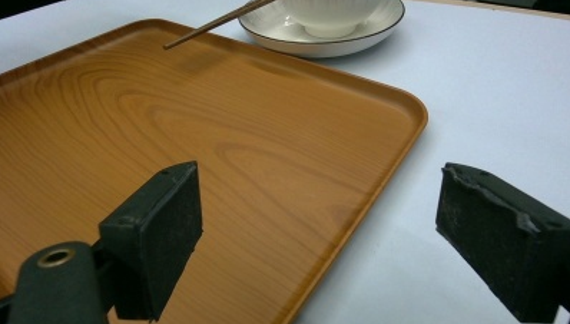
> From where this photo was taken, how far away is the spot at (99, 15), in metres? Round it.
approximately 0.47 metres
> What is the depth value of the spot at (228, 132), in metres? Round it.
approximately 0.24 metres
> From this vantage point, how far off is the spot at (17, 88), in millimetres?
approximately 319 millimetres
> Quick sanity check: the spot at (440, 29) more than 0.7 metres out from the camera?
no
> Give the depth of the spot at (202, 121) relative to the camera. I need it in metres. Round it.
approximately 0.26 metres
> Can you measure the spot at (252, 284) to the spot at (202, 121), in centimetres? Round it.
approximately 15 centimetres
